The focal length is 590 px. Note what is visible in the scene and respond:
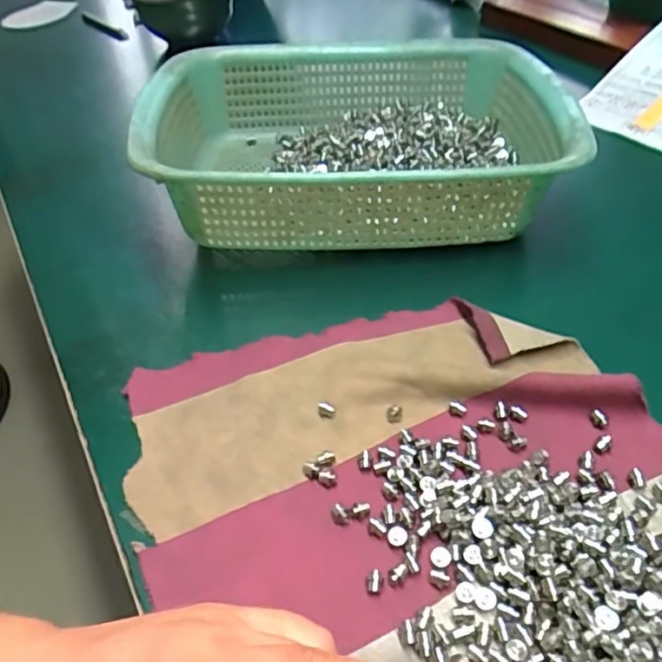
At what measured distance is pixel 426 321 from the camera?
35.9 cm

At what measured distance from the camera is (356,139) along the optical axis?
43.5cm

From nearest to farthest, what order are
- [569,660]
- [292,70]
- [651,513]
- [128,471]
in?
1. [569,660]
2. [651,513]
3. [128,471]
4. [292,70]

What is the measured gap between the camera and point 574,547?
242mm

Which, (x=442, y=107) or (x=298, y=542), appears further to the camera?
(x=442, y=107)

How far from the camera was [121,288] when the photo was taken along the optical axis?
412 millimetres

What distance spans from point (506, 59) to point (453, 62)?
0.042 meters

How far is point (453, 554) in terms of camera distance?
25.1 centimetres

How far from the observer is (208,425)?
0.315 meters

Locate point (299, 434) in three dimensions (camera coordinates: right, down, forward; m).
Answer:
(-0.017, 0.054, 0.307)

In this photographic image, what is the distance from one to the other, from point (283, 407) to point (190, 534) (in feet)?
0.270

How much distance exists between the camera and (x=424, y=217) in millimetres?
369

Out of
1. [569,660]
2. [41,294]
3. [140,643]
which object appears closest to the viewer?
[140,643]

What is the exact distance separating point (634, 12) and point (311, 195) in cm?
49.2

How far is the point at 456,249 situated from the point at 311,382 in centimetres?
14.6

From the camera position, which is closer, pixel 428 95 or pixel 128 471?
pixel 128 471

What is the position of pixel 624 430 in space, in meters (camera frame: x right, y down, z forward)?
(0.146, 0.049, 0.292)

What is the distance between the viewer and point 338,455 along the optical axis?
29.3 cm

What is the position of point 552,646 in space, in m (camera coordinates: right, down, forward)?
(0.084, 0.119, 0.221)

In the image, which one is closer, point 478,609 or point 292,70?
point 478,609

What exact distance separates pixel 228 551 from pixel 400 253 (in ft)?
0.733

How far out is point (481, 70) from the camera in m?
0.465

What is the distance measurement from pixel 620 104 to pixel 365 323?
0.336 metres
